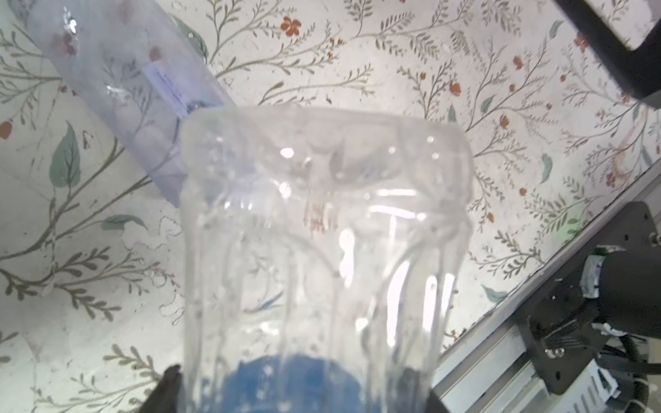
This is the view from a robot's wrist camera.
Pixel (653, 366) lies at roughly 13.2 inches from the camera.
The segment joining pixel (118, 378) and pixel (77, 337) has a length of 1.1 inches.
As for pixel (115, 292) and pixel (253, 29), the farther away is pixel (253, 29).
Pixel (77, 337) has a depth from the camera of 7.2 inches.
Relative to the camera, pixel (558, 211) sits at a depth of 13.7 inches.
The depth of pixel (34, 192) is 7.0 inches.
